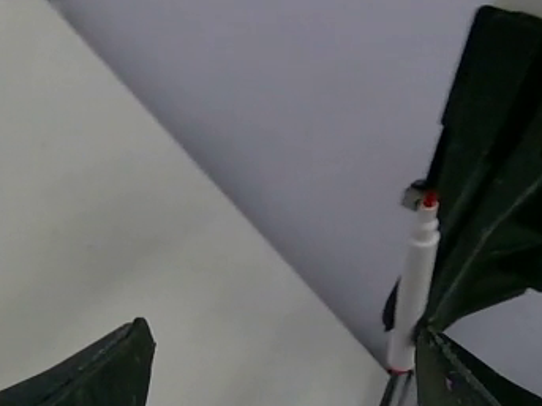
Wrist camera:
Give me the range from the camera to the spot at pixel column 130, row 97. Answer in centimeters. That's 85.9 centimeters.
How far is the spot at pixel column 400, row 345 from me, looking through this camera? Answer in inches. The spot at pixel column 400, row 345 sits about 8.3 inches away.
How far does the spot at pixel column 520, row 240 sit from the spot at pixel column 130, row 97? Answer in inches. My estimate is 27.7 inches.
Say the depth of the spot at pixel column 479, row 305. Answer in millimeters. The depth is 234 millimeters.
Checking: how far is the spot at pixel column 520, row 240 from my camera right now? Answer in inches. The camera is 9.2 inches from the spot at pixel column 520, row 240.
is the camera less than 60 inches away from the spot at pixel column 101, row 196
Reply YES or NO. YES
